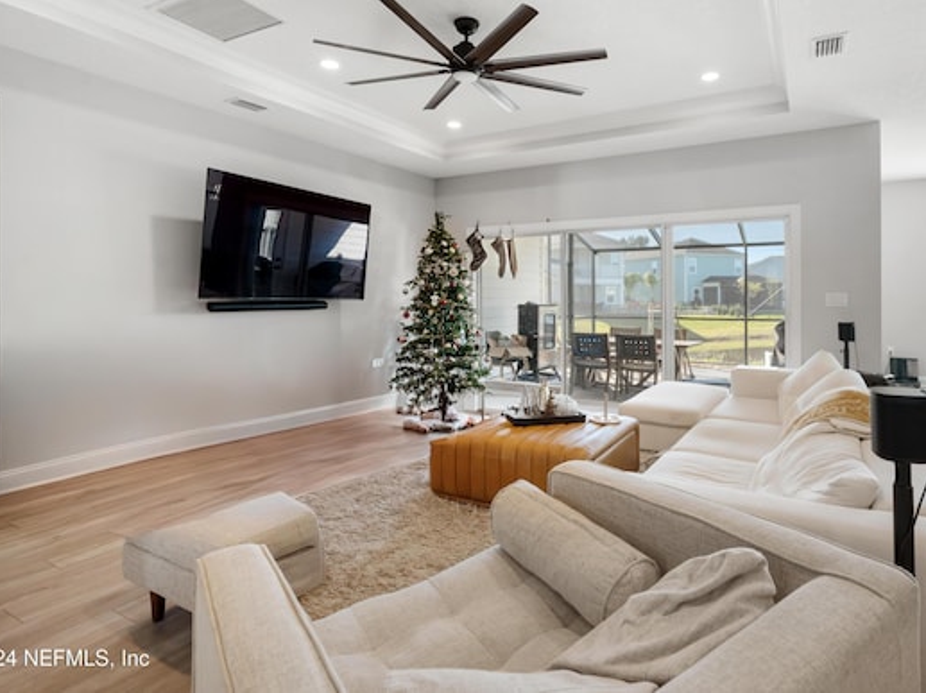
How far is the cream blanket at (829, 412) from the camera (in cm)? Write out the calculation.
Edge pixels: (789, 425), (870, 426)
Physical size ≈ 33.0 cm
Apparent size = sqrt((870 - 789)^2 + (426 - 425)^2) = 81 px
Focal length ≈ 550 px
Depth = focal length * physical size / apparent size = 550 * 33.0 / 81 = 224.1 cm
